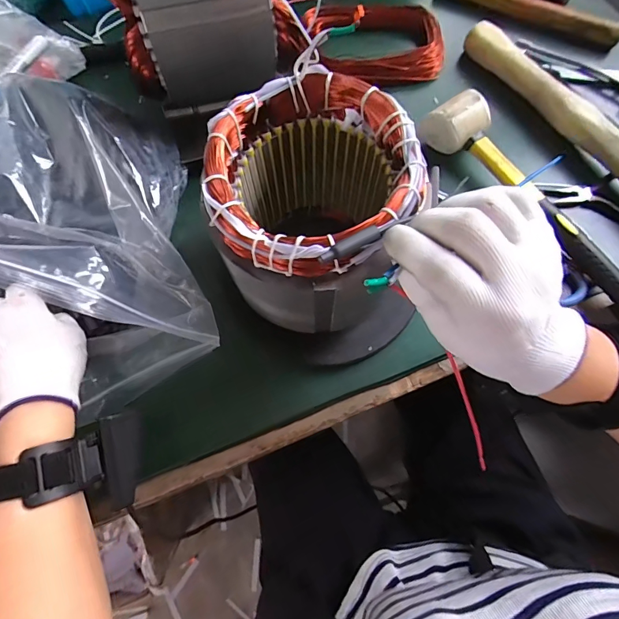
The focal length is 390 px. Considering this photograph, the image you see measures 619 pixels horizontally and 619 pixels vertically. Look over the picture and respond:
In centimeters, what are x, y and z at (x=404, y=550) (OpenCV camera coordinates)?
(10.2, 25.8, 43.1)

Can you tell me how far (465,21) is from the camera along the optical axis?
1.709ft

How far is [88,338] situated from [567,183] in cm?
52.9

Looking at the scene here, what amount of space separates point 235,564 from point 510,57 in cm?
114.9

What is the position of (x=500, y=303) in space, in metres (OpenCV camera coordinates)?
(0.089, -0.003, 0.183)

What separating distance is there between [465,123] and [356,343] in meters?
0.25

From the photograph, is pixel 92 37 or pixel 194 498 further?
pixel 194 498

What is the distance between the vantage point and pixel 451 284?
7.36 inches

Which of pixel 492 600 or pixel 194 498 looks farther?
pixel 194 498

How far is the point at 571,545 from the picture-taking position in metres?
0.48

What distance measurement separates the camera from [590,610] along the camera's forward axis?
0.722 ft

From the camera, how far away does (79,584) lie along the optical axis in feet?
0.80

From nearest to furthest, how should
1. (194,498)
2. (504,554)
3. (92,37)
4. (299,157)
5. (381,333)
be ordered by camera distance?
(299,157) → (381,333) → (504,554) → (92,37) → (194,498)

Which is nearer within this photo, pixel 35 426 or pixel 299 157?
pixel 35 426

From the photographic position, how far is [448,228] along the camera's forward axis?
191mm

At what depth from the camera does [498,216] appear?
190 mm

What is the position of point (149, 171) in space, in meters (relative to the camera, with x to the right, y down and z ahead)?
(-0.155, -0.134, 0.368)

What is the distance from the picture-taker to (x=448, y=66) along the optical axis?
0.49 metres

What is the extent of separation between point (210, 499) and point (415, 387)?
88.0cm

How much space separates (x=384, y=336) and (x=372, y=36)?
407 millimetres

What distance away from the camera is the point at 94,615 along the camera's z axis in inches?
9.60

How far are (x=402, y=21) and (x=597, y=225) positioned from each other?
338 millimetres

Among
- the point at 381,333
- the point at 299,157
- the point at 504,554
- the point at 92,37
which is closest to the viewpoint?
the point at 299,157
